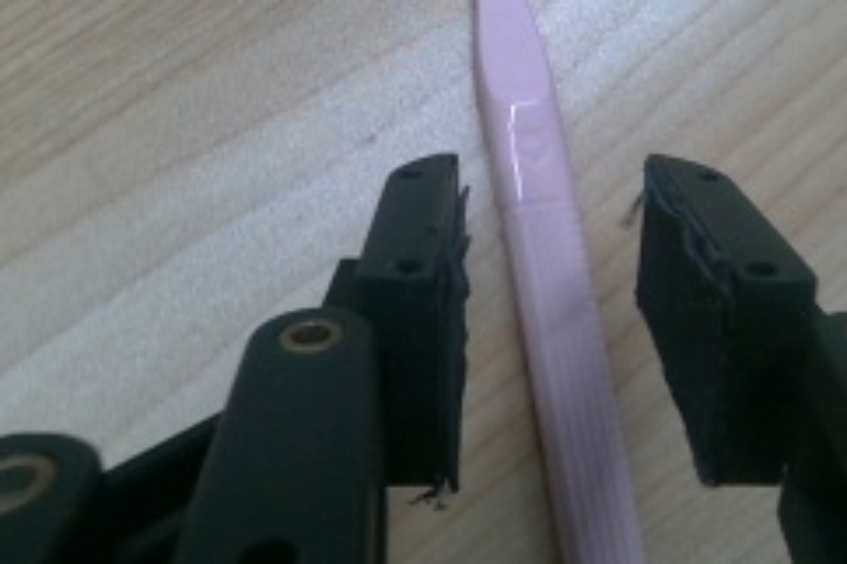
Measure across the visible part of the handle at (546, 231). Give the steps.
Actual span ≈ 1.3 cm
Opposite edges: (506, 239), (581, 225)
Span in pixels = √((581 − 506)² + (239 − 225)²) = 76 px
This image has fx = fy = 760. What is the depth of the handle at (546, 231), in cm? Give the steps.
Distance from the camera = focal length × actual span ÷ span in pixels = 760 × 1.3 ÷ 76 = 13.0 cm
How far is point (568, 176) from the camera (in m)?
0.13
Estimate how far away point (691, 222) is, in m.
0.09
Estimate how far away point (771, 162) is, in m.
0.14
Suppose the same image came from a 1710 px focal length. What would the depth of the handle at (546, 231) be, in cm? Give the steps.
Distance from the camera = focal length × actual span ÷ span in pixels = 1710 × 1.3 ÷ 76 = 29.2 cm
